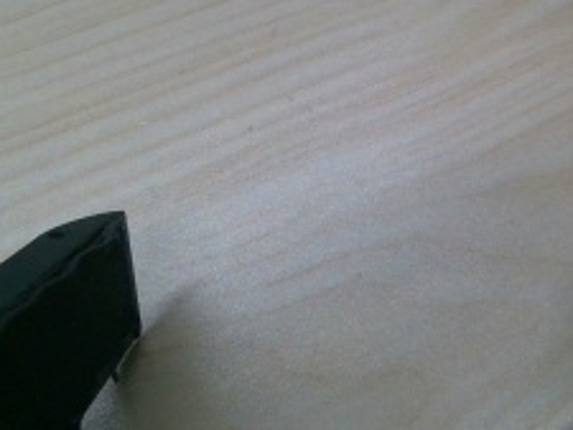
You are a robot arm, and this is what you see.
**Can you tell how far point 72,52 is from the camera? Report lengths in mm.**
The picture puts point 72,52 at a depth of 138 millimetres.

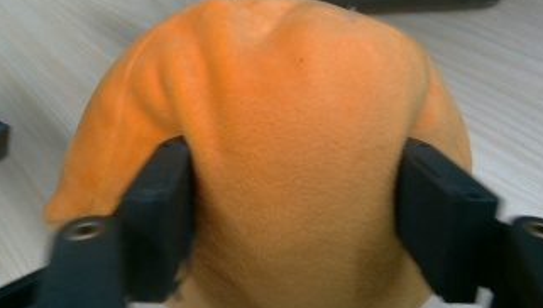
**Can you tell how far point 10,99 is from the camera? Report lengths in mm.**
The picture puts point 10,99 at a depth of 231 millimetres.

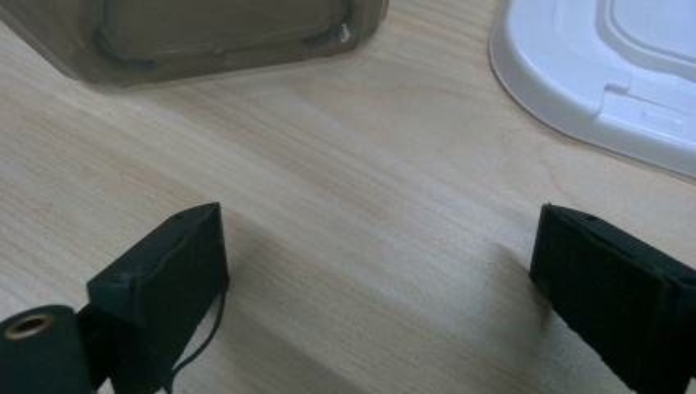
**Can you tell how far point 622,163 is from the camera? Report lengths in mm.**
The picture puts point 622,163 at a depth of 117 millimetres.

